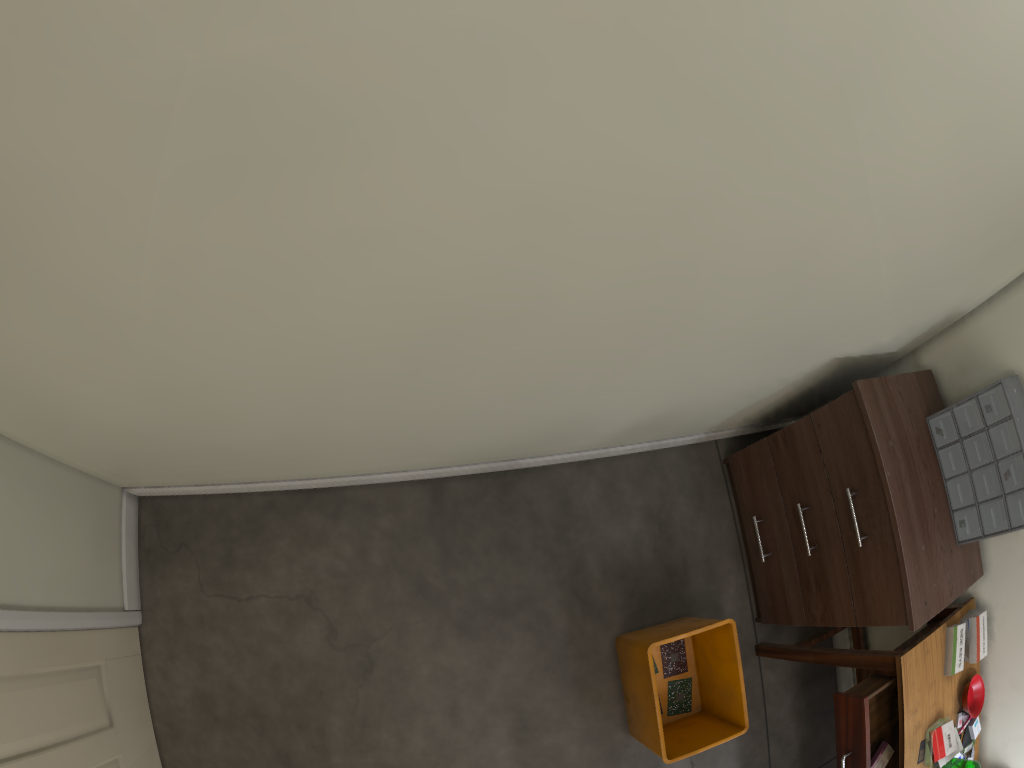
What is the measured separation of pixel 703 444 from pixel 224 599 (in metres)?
1.882

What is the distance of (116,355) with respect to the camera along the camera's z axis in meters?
0.574

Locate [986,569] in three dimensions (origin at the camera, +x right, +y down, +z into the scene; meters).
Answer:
(1.470, 0.575, 0.874)

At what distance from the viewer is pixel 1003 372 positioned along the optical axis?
85.7 cm

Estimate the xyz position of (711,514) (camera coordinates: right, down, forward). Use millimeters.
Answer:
(768, 503, 1687)

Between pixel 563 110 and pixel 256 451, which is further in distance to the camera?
pixel 256 451

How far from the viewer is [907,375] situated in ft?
3.602

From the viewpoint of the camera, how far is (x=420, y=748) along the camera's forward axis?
123.3cm

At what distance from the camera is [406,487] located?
1580mm

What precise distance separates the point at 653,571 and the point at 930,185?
1473 mm

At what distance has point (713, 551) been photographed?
1631 mm

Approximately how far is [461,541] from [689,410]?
84.8cm

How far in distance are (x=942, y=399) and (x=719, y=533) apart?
967 millimetres

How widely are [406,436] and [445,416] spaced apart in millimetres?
160

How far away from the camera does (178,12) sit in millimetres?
201

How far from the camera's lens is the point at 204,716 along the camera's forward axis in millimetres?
1133

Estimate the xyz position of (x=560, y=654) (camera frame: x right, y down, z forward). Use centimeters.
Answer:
(16.3, 90.8, 142.5)

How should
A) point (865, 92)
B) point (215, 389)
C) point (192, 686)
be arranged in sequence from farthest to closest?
point (192, 686) > point (215, 389) > point (865, 92)

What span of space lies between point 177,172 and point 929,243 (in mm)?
1106

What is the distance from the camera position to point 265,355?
675 mm

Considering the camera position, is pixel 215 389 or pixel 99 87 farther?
pixel 215 389

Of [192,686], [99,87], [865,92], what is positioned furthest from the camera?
[192,686]

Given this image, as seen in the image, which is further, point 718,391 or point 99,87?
point 718,391
